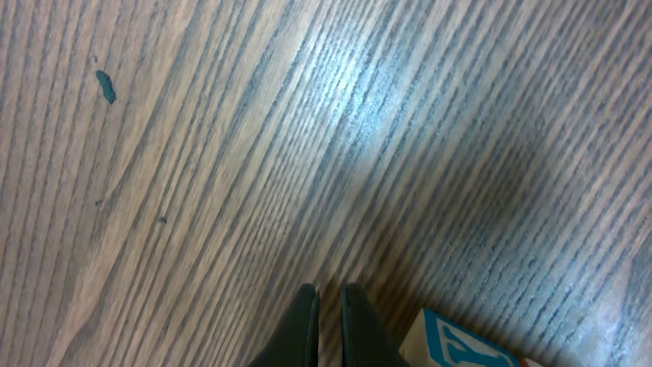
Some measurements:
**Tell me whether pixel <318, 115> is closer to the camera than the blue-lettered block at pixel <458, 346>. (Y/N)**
N

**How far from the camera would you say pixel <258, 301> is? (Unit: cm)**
11.5 cm

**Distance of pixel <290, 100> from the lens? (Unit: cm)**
10.8 cm

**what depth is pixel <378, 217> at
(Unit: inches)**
4.1 in

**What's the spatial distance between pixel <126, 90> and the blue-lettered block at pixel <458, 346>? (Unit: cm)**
13.8 cm

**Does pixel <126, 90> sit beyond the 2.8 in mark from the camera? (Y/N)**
Y

